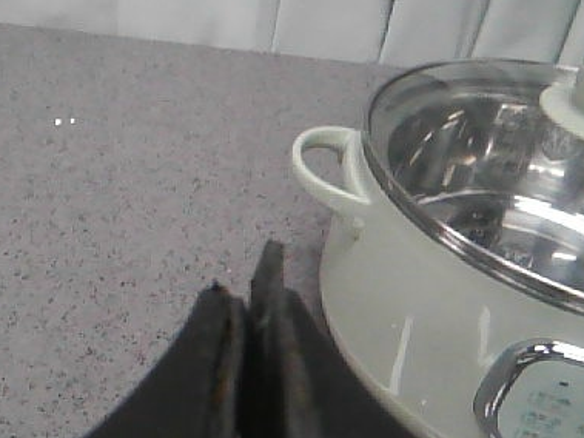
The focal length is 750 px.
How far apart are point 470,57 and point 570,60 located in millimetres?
106

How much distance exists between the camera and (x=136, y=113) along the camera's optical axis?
2.103ft

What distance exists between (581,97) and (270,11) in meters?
0.436

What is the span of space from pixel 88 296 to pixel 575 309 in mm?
282

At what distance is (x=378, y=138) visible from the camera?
0.400 m

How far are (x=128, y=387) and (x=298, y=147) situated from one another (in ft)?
0.525

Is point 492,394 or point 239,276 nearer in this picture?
point 492,394

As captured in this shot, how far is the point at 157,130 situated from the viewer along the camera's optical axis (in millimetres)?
626

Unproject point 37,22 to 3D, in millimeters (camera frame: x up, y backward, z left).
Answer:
(198, -744, 257)

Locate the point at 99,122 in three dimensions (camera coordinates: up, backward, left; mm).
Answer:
(80, -621, 161)

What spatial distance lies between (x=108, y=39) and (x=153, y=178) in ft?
0.820

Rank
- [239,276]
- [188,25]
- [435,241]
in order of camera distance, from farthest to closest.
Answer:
[188,25], [239,276], [435,241]

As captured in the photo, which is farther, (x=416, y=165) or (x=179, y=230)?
(x=179, y=230)

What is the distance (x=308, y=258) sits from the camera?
1.713 ft

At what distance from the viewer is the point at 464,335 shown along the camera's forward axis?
13.49 inches

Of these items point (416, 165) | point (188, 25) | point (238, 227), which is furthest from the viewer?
point (188, 25)

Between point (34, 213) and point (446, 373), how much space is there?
0.996 feet

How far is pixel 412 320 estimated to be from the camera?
1.187ft

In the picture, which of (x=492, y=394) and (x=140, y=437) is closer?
(x=140, y=437)

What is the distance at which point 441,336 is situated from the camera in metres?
0.352

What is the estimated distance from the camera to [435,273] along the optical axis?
34.4 cm

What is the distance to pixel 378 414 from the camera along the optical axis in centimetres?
8.6

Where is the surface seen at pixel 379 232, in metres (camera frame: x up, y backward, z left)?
(-0.006, -0.368, -0.042)
